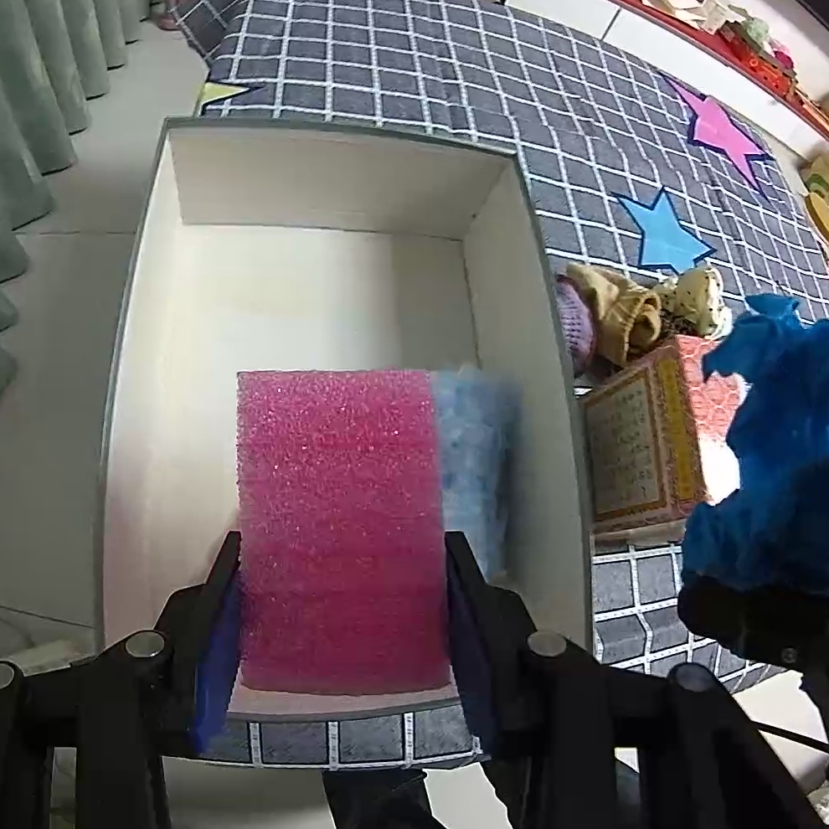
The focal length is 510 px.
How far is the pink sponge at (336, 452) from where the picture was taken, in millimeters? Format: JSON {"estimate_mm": 104}
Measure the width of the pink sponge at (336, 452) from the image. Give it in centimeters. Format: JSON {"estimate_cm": 4.0}
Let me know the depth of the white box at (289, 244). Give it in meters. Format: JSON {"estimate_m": 0.324}
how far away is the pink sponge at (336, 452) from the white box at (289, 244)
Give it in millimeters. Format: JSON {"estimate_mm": 253}
